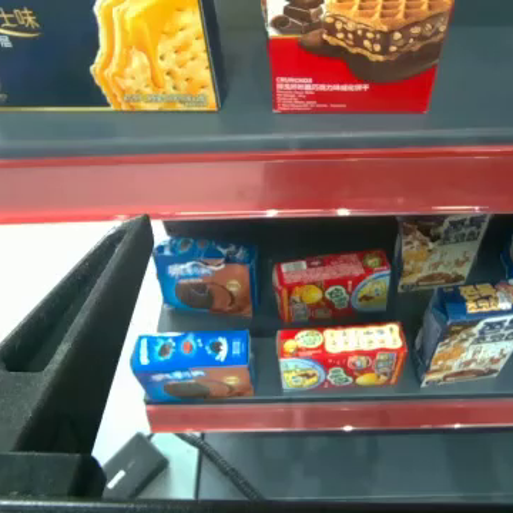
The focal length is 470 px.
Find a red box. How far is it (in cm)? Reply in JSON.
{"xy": [338, 356], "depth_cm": 55.0}
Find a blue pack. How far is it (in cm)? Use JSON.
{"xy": [188, 365], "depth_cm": 54.3}
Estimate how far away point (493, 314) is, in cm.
49.1
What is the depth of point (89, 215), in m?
0.284
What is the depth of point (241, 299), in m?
0.668
